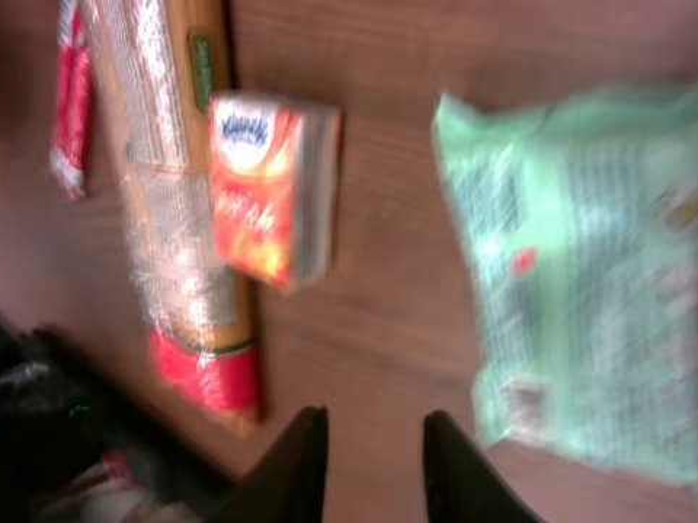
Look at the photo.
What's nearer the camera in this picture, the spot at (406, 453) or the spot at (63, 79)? spot at (406, 453)
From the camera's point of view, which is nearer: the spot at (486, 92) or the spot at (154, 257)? spot at (486, 92)
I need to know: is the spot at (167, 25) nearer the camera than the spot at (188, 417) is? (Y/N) Y.
